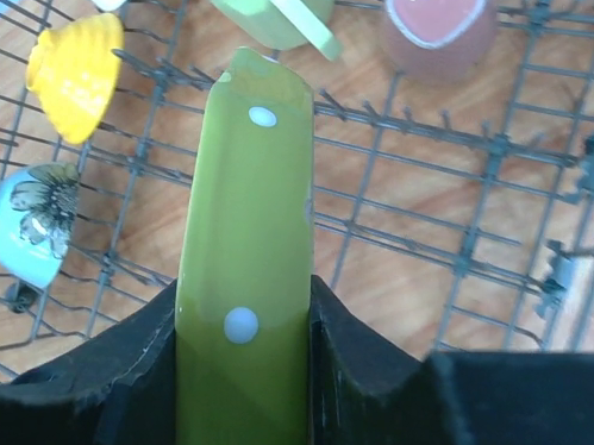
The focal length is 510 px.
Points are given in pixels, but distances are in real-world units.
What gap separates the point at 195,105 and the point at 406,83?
8.07 inches

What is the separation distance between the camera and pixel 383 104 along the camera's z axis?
0.446 meters

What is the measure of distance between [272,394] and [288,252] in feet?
0.098

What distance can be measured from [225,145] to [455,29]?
0.225 metres

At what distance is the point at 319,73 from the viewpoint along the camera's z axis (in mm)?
468

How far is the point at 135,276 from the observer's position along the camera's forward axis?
1.671ft

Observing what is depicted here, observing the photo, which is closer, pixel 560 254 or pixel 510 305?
pixel 560 254

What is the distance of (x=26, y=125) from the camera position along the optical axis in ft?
1.909

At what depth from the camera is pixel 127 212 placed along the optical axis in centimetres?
52.5

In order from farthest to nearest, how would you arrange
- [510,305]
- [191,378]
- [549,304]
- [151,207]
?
[151,207], [510,305], [549,304], [191,378]

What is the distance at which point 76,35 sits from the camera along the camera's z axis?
16.72 inches

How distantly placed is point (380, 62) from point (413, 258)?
174 mm

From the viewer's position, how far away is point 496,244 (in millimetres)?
408

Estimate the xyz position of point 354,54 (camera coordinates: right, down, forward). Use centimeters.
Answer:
(5.1, -15.1, 45.9)

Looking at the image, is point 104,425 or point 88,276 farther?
point 88,276

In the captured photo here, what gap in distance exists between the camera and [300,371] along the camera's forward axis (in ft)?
0.349

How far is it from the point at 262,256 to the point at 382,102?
0.366m

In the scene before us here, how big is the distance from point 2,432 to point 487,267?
1.304ft

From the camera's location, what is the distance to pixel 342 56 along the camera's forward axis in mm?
463

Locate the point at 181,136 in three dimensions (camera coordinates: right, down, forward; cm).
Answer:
(-11.7, -8.7, 51.0)

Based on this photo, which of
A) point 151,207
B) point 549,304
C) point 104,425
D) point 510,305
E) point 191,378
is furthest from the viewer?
point 151,207

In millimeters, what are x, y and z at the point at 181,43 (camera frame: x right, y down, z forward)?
(-120, -185, 520)

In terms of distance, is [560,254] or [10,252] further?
[10,252]
